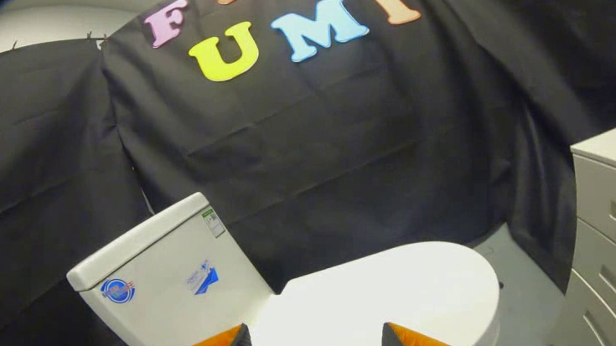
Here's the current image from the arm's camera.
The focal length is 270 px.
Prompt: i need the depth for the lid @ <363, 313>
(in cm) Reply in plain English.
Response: The z-distance from the camera to the lid @ <363, 313> is 36.7 cm.

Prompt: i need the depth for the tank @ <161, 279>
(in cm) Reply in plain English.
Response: The z-distance from the camera to the tank @ <161, 279> is 37.5 cm.

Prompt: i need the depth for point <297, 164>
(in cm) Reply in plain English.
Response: The z-distance from the camera to point <297, 164> is 111.5 cm.

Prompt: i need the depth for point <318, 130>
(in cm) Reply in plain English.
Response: The z-distance from the camera to point <318, 130> is 109.6 cm.

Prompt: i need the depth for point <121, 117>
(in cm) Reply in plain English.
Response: The z-distance from the camera to point <121, 117> is 113.0 cm.

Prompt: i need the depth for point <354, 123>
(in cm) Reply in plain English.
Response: The z-distance from the camera to point <354, 123> is 108.1 cm.

